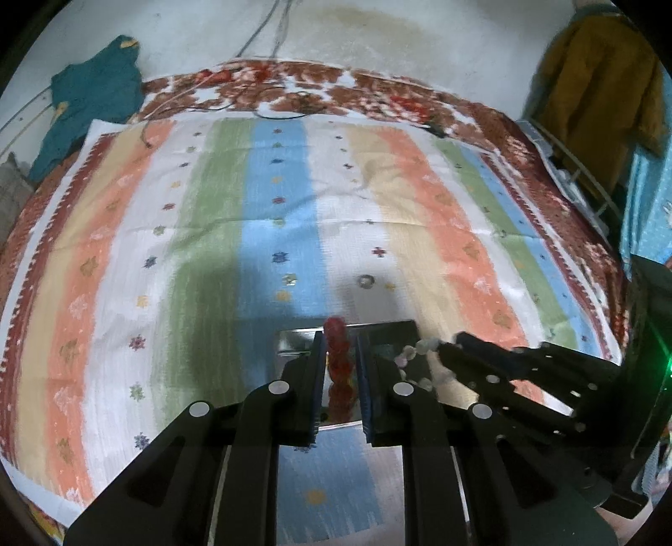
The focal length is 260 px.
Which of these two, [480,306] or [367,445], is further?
[480,306]

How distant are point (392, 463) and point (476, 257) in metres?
0.37

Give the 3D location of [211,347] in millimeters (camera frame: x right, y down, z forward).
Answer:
(-143, 78, 253)

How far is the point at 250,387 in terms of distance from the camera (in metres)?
0.24

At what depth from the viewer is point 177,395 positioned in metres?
0.21

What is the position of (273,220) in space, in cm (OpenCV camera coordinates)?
(-10.1, -8.5, 37.3)

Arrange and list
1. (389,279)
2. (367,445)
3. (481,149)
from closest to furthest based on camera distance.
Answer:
(367,445), (389,279), (481,149)

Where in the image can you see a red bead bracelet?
[338, 357]

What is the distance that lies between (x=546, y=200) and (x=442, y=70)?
0.67 meters

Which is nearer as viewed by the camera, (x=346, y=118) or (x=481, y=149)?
(x=346, y=118)

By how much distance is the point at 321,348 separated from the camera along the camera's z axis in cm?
10.6

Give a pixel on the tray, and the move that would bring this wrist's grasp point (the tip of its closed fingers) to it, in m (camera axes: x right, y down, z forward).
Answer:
(294, 340), offset (-0.044, 0.026, 0.109)

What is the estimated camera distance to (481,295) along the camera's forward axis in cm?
38.7

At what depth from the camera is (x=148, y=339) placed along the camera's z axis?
235 millimetres

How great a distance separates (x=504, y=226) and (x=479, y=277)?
226 millimetres

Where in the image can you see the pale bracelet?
[410, 351]

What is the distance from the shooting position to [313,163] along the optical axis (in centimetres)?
47.5

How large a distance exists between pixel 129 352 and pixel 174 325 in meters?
0.07

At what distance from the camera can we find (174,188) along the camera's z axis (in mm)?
369

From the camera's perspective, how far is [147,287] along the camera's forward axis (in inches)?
10.53
